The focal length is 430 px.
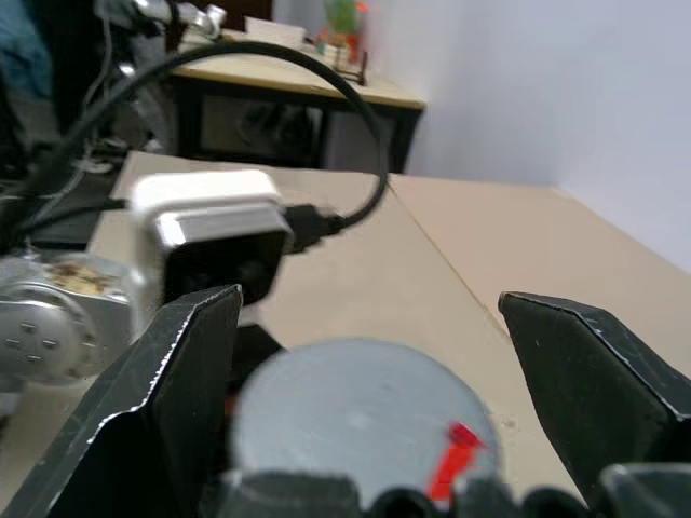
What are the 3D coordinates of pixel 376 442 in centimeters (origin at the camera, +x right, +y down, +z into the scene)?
(0.7, 3.4, 7.9)

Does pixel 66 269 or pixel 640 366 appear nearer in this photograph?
pixel 640 366

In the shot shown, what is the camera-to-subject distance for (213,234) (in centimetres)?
12.2

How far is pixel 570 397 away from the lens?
0.08 meters

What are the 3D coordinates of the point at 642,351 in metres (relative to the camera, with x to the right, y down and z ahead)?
(0.047, 0.015, 0.066)

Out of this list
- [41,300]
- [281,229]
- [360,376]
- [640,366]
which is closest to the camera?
[640,366]

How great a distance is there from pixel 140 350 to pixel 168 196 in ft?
0.22

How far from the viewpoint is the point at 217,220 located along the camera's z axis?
0.411 ft

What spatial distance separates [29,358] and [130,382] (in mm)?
182

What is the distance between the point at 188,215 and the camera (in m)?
0.12

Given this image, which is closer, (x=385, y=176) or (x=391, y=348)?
(x=391, y=348)

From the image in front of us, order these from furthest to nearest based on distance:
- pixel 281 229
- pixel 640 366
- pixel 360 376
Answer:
pixel 281 229, pixel 360 376, pixel 640 366

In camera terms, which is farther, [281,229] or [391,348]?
[281,229]

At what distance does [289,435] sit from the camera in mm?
77

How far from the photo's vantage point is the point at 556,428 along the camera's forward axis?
0.08 m

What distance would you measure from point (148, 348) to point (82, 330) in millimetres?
158

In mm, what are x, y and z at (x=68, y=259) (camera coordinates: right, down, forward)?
(-133, 0, 207)

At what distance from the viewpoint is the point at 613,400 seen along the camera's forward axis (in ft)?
0.21

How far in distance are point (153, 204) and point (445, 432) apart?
95 mm

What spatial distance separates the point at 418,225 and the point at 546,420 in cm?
49.9

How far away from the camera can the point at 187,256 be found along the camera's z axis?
0.12 m

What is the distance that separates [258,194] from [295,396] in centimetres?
7.2

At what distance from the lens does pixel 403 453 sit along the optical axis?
77 mm
